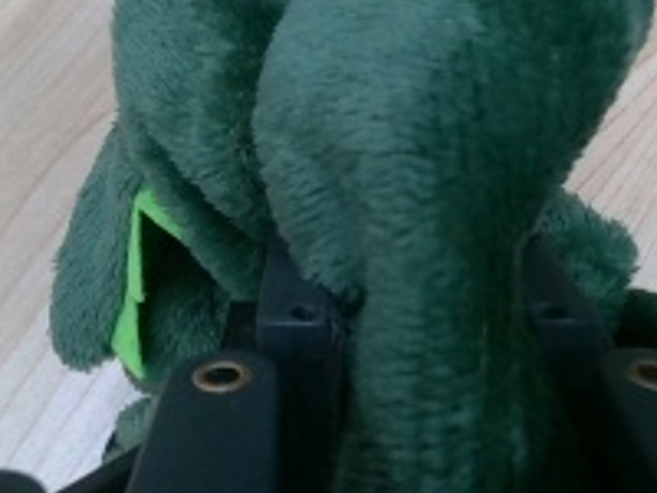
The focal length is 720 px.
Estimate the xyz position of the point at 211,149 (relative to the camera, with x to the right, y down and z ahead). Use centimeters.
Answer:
(-1.4, -1.2, 8.8)

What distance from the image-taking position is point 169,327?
0.386ft

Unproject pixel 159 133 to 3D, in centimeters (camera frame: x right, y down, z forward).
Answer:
(-2.2, -1.5, 9.1)

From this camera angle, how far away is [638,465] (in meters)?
0.061

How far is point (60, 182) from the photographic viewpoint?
21.0 centimetres

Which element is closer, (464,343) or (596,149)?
(464,343)

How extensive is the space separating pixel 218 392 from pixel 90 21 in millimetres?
185

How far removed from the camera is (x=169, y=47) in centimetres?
9.1

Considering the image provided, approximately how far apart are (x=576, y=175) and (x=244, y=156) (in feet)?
0.505

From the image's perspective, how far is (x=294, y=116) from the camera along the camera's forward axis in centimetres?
7.3

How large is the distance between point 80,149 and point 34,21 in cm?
4.7

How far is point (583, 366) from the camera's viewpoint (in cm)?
7.5

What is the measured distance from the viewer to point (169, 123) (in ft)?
0.295

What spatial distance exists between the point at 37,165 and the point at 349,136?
0.168 m

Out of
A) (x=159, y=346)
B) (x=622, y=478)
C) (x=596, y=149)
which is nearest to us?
(x=622, y=478)

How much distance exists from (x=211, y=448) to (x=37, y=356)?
0.153 meters

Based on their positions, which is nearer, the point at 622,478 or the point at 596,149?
the point at 622,478

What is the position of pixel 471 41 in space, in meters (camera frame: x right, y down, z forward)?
(0.013, -0.019, 0.067)

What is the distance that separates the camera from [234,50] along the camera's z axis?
0.089 meters

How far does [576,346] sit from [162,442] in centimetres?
4.3

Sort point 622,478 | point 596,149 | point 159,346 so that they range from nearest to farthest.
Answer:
point 622,478
point 159,346
point 596,149

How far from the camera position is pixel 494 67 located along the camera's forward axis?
0.219 ft

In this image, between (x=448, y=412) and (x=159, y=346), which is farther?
(x=159, y=346)
